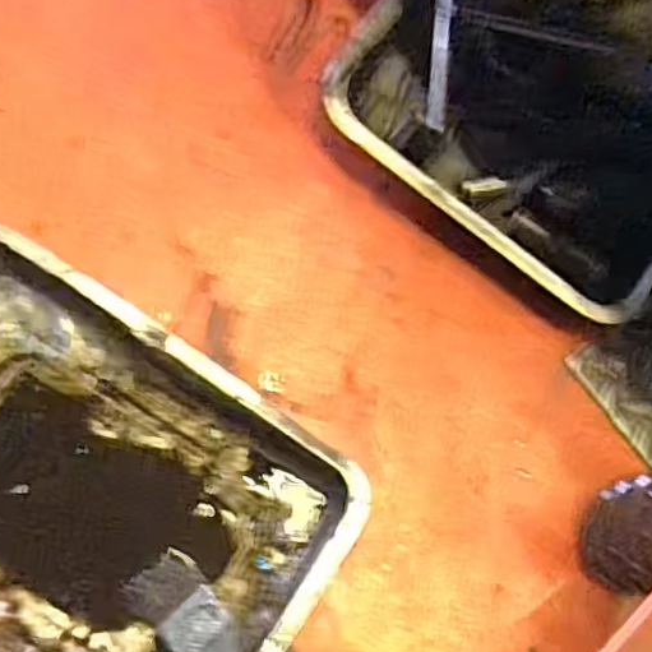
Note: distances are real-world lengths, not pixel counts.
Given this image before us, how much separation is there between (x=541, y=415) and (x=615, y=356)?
0.073m

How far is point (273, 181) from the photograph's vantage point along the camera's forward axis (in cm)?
63.5

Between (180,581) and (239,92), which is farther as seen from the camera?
(239,92)

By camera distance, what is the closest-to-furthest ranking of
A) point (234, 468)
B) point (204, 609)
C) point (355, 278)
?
point (204, 609)
point (234, 468)
point (355, 278)

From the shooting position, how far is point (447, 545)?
56.5cm

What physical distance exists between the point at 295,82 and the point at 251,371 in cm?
22.6

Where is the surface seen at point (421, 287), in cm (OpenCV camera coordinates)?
(7.5, -2.7, 61.9)

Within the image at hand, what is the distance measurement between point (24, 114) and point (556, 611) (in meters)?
0.550

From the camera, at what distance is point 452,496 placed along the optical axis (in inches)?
22.75

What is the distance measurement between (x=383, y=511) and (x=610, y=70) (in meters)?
0.405

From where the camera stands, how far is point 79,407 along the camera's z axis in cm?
56.9

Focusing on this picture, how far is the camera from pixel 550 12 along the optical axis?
2.272 feet

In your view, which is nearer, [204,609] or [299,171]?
[204,609]

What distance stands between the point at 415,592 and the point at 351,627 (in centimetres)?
5.4

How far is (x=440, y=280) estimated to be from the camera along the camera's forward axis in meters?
0.623

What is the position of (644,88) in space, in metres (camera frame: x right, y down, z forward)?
(0.257, -0.186, 0.663)

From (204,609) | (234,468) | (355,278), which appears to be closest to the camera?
(204,609)

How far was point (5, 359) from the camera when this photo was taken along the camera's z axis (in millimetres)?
571

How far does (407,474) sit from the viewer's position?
57.9cm

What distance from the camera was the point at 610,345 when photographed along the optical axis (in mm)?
610

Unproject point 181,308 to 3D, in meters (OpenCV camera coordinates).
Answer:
(-0.109, -0.011, 0.602)

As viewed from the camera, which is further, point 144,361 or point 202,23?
point 202,23

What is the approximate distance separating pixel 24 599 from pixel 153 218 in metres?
0.299
